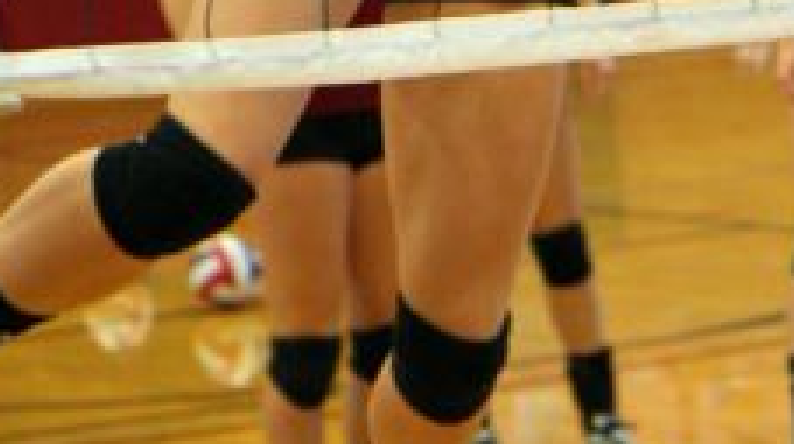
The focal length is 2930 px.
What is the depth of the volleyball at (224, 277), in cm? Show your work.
Edges: (225, 235), (225, 310)
True size ≈ 20.8 cm
Size in the image = 310 - 235 = 75 px
Distance = focal length · true size / size in the image = 2930 · 20.8 / 75 = 812.6 cm
